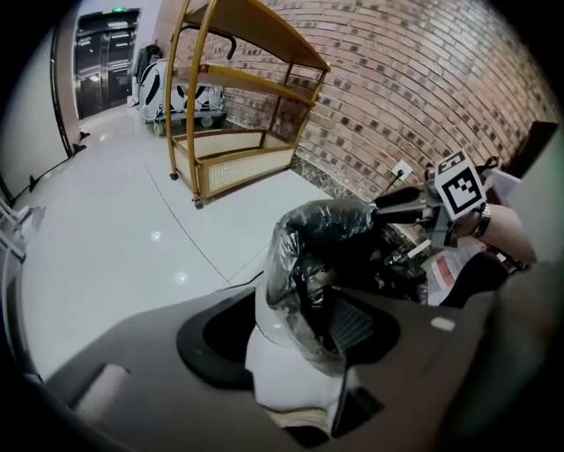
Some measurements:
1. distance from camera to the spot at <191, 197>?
~485 millimetres.
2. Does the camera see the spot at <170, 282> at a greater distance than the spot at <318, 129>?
No.
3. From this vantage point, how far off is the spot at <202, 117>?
~959 millimetres.
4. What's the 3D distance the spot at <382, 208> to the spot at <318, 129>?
~726 millimetres.
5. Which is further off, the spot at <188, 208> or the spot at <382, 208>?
The spot at <188, 208>.
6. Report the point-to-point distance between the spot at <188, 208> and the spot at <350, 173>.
~860 millimetres.
